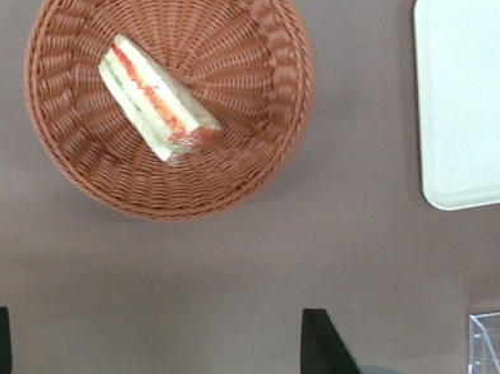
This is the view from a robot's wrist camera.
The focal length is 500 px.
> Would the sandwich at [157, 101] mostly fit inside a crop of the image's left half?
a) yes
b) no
a
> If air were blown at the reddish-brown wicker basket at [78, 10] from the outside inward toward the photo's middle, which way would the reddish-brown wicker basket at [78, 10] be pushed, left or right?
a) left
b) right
b
